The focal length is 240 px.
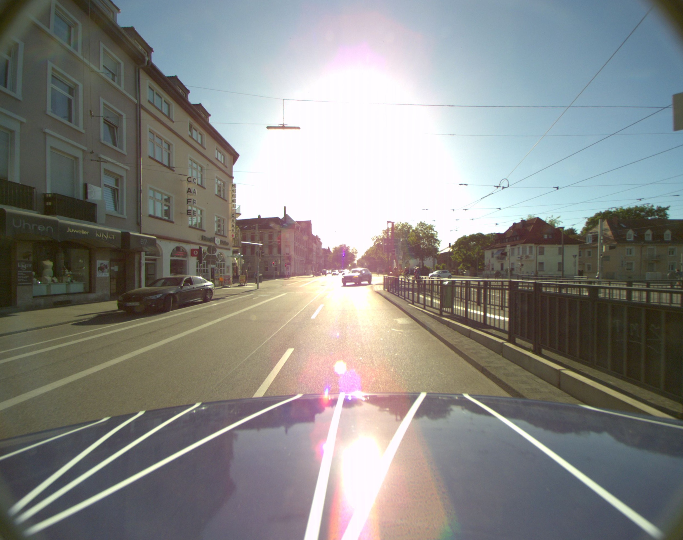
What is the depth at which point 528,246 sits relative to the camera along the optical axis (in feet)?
164

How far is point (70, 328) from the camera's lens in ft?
25.5

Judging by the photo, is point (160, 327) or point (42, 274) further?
point (42, 274)

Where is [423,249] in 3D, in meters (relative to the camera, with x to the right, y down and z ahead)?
(26.80, -7.66, 79.34)

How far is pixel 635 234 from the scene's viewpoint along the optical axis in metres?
51.9

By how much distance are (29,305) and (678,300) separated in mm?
18699

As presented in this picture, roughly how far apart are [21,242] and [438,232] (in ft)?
273

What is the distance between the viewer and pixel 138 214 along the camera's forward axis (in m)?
14.5

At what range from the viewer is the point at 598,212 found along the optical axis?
6978 centimetres

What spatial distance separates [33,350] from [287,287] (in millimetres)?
17954

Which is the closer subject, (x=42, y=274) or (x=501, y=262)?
(x=42, y=274)

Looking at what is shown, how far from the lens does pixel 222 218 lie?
970 inches

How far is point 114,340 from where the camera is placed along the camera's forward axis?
621 cm

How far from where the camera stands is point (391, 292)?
13.9 meters

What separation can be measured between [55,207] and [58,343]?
25.0 feet

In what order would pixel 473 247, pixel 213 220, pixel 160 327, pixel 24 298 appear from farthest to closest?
pixel 473 247 > pixel 213 220 > pixel 24 298 > pixel 160 327

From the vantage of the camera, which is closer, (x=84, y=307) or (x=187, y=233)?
(x=84, y=307)

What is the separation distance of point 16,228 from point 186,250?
10951 mm

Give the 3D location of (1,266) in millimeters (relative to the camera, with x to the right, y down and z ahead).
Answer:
(-12808, -216, 9003)

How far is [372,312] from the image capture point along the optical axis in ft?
30.0

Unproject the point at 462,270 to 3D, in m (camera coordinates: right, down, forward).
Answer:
(37.19, -0.73, 74.59)

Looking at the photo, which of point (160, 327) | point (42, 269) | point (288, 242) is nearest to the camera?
point (160, 327)

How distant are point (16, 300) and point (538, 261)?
6779 cm
